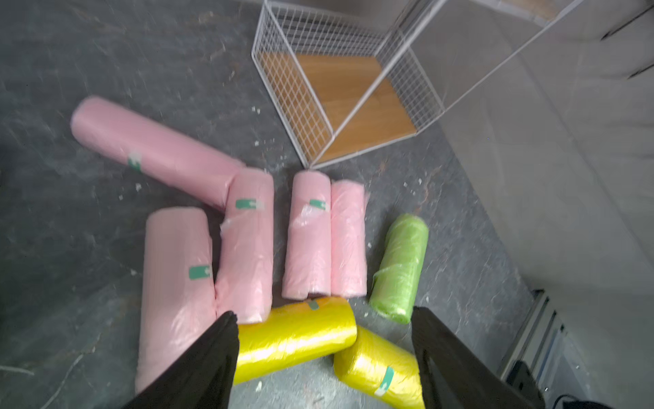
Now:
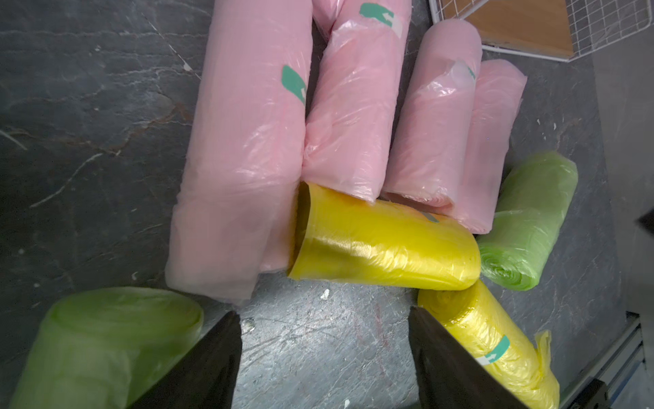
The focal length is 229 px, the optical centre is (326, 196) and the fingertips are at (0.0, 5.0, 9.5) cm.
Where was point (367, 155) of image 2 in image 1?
[252, 294]
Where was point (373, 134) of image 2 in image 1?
[254, 279]
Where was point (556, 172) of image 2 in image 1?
[409, 229]
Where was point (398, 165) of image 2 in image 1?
[287, 278]
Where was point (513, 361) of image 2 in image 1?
[401, 383]
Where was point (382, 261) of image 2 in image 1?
[276, 356]
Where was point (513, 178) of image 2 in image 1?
[388, 239]
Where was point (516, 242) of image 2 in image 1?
[388, 292]
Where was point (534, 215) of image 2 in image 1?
[397, 268]
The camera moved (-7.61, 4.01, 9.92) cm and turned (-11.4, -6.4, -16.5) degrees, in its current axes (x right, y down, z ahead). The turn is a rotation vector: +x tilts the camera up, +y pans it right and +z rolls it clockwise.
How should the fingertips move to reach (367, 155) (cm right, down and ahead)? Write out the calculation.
Match in image 1: (252, 294)
Lens distortion: small
With the camera's turn undone = (252, 294) rotated by (11.4, 6.4, 16.5) degrees = (266, 223)
Shift in x = 266 - 367 = -101 px
Pixels from centre = 266 - 326 = -60 px
Depth = (focal length × move right - pixels from centre × move ahead) / shift = (229 × (-7.61) - (-60) × 9.92) / (-101) = (-1742.69 - (-595.2)) / (-101) = -1147.49 / (-101) = 11.4 cm
Right of the camera ≈ 2.0 cm
Down from the camera ≈ -1.8 cm
From the fingertips = (right, down, depth) - fingertips = (2.0, -1.8, 11.4) - (0.0, 5.0, 9.5) = (2.0, -6.8, 1.9) cm
If I closed now, would that point be between the fingertips? no
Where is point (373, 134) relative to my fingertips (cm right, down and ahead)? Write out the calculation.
Match in image 1: (254, 279)
Lens distortion: small
With the camera's turn undone = (254, 279) rotated by (11.4, 6.4, 16.5) degrees = (271, 211)
Shift in x = 271 - 373 = -102 px
Pixels from centre = 271 - 326 = -55 px
Depth = (focal length × move right - pixels from centre × move ahead) / shift = (229 × (-7.61) - (-55) × 9.92) / (-102) = (-1742.69 - (-545.6)) / (-102) = -1197.09 / (-102) = 11.7 cm
Right of the camera ≈ 2.4 cm
Down from the camera ≈ -3.0 cm
From the fingertips = (right, down, depth) - fingertips = (2.4, -3.0, 11.7) - (0.0, 5.0, 9.5) = (2.4, -8.0, 2.2) cm
If I closed now, would that point be between the fingertips? no
